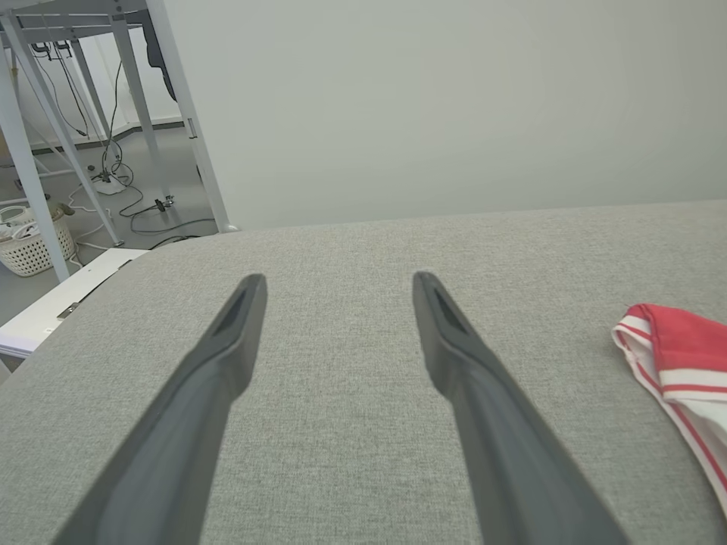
depth of the spot at (646, 344): 229 millimetres
depth of the spot at (489, 124): 580 millimetres
depth of the spot at (12, 362): 609 millimetres
depth of the spot at (714, 213): 397 millimetres
depth of the spot at (111, 260): 799 millimetres
depth of the spot at (0, 443): 224 millimetres
camera-to-spot at (202, 29) distance: 512 millimetres
